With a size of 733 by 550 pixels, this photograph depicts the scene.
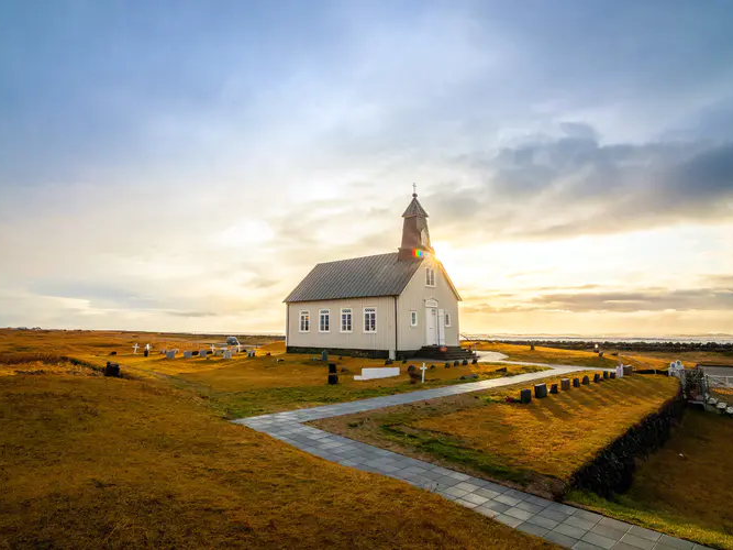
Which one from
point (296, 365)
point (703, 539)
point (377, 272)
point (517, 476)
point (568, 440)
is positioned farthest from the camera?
point (377, 272)

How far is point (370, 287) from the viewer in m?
31.6

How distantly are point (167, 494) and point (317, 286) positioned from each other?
30.1 metres

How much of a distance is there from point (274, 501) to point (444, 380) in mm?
15754

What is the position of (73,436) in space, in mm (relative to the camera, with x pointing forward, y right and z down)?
(8272, -5981, 3290)

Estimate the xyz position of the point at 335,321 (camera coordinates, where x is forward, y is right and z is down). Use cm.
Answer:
(3315, -249, 372)

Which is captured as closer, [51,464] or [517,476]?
[51,464]

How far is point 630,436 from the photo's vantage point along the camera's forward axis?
43.5 feet

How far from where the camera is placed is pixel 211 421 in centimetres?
1090

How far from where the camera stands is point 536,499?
7.53 m

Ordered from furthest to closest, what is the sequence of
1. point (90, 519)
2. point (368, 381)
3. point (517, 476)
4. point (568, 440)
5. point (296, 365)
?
point (296, 365) → point (368, 381) → point (568, 440) → point (517, 476) → point (90, 519)

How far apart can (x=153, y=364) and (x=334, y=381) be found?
14722 millimetres

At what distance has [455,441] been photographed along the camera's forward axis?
1046 cm

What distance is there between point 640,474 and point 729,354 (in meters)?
56.6

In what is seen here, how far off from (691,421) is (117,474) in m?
23.9

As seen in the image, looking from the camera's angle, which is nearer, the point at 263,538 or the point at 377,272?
the point at 263,538

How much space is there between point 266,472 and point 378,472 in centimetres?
213

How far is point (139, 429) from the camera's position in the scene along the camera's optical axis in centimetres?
932

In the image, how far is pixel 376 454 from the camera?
364 inches

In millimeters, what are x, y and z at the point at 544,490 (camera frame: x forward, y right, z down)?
(7914, 3215, 3921)

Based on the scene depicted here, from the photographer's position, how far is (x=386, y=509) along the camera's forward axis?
6.30 metres

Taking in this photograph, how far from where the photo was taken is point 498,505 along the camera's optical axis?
7078 mm

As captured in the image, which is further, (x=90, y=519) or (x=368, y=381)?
(x=368, y=381)
